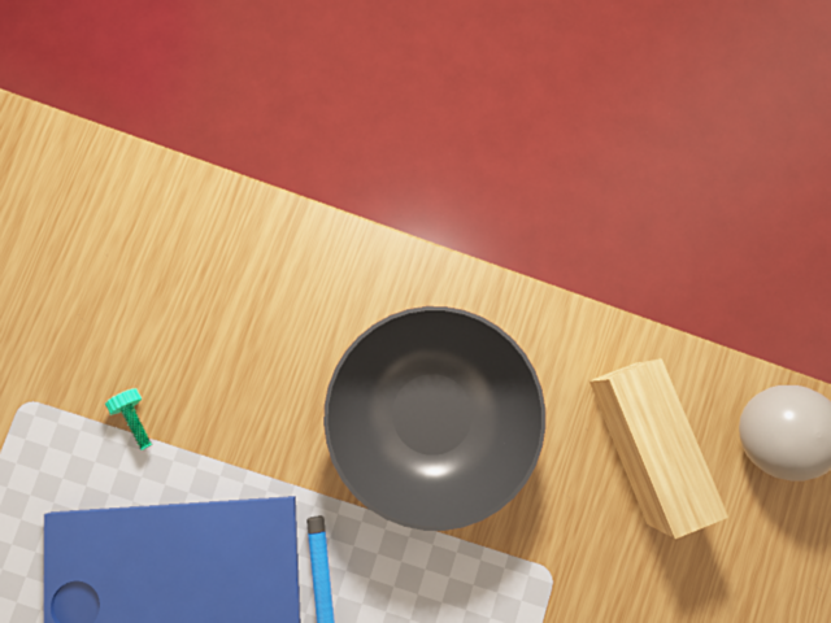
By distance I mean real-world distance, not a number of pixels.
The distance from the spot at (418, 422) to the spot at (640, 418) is 6 in.
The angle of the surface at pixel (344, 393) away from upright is 26 deg.
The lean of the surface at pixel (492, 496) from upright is 20 deg.
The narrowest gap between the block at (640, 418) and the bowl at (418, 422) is 2 in.
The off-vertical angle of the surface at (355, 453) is 31 deg.
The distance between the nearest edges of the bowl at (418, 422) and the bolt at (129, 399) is 5 in.
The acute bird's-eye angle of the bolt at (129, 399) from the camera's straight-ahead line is 34 deg.
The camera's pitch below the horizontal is 83 deg.
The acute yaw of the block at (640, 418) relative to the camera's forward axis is 25 deg.
